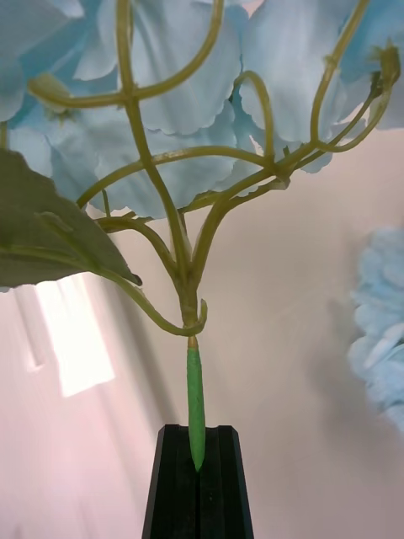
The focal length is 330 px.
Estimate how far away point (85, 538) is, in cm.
24.2
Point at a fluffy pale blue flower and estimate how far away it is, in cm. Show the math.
Position in the image: (379, 296)
Opposite edges: (376, 233), (376, 403)
Size in pixels = 403 - 233 = 170 px
Physical size ≈ 14.8 cm
Distance = focal length · physical size / size in pixels = 330 · 14.8 / 170 = 28.7 cm
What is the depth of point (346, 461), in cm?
26.8
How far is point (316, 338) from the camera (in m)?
0.281
